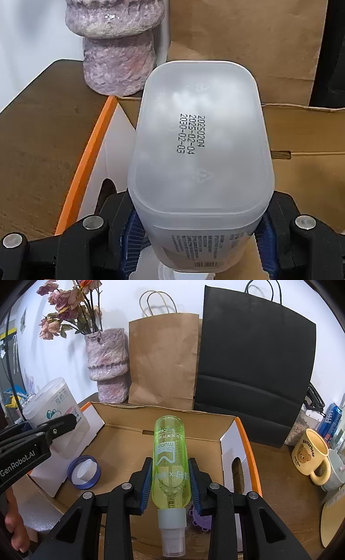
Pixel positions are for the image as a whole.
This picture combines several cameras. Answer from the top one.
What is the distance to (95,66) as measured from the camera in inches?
13.66

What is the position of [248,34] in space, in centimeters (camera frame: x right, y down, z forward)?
(9.0, -12.6, 30.7)

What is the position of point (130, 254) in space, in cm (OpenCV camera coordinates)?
(-1.3, 3.5, 7.9)

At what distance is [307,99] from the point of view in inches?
13.07

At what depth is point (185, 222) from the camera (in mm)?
68

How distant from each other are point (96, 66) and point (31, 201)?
0.191 m

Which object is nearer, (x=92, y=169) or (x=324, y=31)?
(x=92, y=169)

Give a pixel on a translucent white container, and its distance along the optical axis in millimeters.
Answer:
(200,136), 78 millimeters

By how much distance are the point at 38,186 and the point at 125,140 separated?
107mm

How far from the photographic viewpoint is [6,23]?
46.0 centimetres

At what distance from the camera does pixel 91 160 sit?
19.9 cm

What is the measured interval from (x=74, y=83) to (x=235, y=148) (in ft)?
1.236

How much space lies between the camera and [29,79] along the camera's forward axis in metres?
0.545

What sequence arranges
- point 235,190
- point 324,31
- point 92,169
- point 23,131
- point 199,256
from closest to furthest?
point 235,190 → point 199,256 → point 92,169 → point 324,31 → point 23,131

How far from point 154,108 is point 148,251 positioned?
0.496 ft

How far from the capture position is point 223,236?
0.245ft

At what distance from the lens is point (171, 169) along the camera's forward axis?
7.3 centimetres

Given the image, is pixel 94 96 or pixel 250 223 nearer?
pixel 250 223
